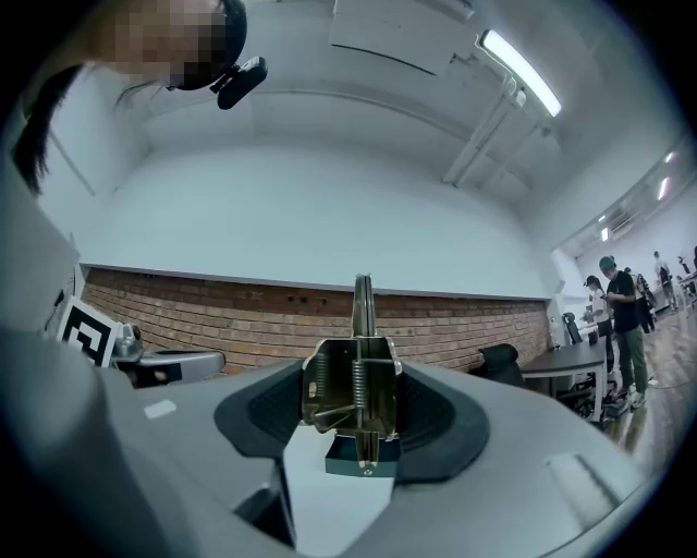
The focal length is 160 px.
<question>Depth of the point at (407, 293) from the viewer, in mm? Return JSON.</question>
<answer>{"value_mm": 997}</answer>
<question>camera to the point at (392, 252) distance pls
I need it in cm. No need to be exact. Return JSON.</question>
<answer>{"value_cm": 104}</answer>
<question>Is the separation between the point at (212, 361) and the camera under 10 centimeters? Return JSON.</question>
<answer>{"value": false}</answer>
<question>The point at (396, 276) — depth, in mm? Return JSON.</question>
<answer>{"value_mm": 969}</answer>
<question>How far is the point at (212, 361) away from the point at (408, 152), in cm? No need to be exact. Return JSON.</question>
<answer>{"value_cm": 243}</answer>
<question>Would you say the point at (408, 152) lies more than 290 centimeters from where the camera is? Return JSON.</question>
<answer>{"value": false}</answer>
